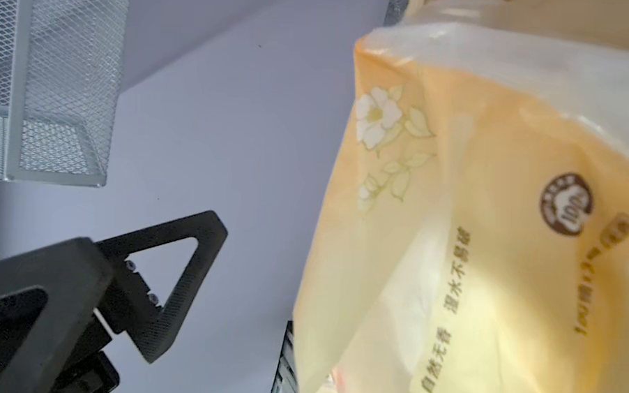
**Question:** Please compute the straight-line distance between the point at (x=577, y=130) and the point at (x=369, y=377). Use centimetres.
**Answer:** Close to 6.8 cm.

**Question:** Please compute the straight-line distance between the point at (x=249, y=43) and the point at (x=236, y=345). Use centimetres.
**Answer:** Close to 38.6 cm.

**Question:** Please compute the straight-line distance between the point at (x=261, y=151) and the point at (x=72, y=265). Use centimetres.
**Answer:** Close to 45.1 cm.

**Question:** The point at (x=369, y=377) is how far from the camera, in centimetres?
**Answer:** Somewhere near 11.0 cm.

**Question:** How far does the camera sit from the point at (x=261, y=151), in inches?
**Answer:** Roughly 22.8 in.

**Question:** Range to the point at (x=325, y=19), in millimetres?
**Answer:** Close to 547 mm.

